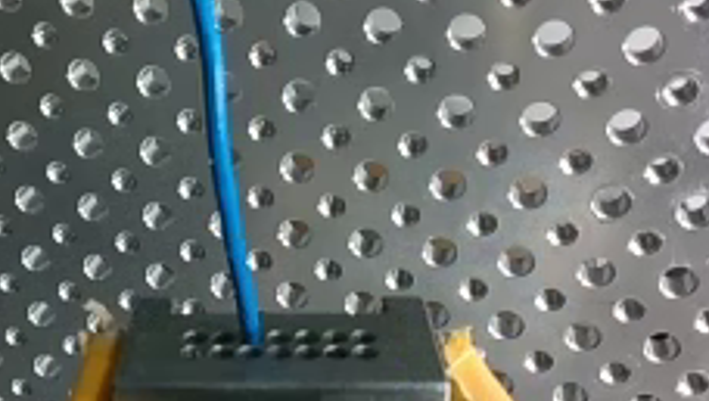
From this vantage point, how far off is point column 701, row 57 (millimetres)?
226
Let me know whether point column 626, row 331 is farther from the camera than 200 millimetres.
yes
Depth of point column 688, row 312 from the viewer (millimetres)?
253
how far point column 555, row 156 from point column 545, row 396
Report lengths in millimetres.
73
Is point column 175, row 368 nearer to the camera than point column 129, row 45, or the other way round?
point column 175, row 368
Would point column 555, row 156 be more than 100 millimetres from the camera in this shot?
yes
camera to point column 545, row 396 distance pls
Report lengths in millimetres.
270
What's the distance between point column 175, row 368 and point column 626, row 331 (millimetres)?
172
